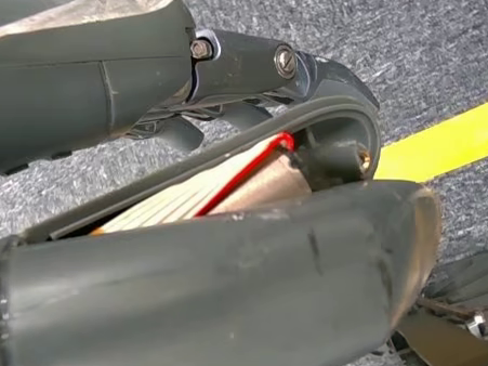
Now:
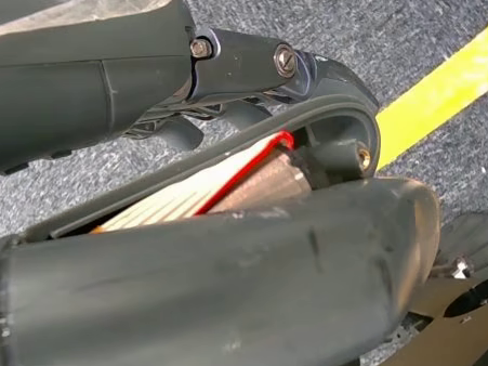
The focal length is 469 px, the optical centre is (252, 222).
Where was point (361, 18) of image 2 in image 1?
[435, 25]
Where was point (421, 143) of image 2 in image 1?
[462, 169]
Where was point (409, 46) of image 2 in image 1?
[477, 66]
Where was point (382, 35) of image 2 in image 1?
[452, 48]
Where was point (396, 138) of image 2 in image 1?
[437, 158]
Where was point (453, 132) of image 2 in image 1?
out of view
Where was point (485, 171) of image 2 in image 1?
out of view
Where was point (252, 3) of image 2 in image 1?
out of view
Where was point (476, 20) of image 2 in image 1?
out of view
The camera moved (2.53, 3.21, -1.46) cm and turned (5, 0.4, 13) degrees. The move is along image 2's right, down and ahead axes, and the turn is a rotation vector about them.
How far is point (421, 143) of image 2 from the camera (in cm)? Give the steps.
Same point in image 1: (462, 169)
Lens distortion: small
Corrected for the turn = (462, 169) rotated by (-5, -0.4, -13) degrees = (444, 165)
Parallax in x = 444 - 421 = 23 px
Pixels from centre = 444 - 252 = 192 px
Depth = (focal length * move right - pixels from centre * move ahead) / parallax = (469 * 2.53 - 192 * (-1.46)) / 23 = (1186.57 - (-280.32)) / 23 = 1466.89 / 23 = 63.8 cm
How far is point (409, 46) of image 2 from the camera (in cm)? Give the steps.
Same point in image 1: (477, 66)
Lens distortion: small
Corrected for the turn = (477, 66) rotated by (-5, -0.4, -13) degrees = (432, 66)
Parallax in x = 432 - 409 = 23 px
Pixels from centre = 432 - 252 = 180 px
Depth = (focal length * move right - pixels from centre * move ahead) / parallax = (469 * 2.53 - 180 * (-1.46)) / 23 = (1186.57 - (-262.8)) / 23 = 1449.37 / 23 = 63.0 cm
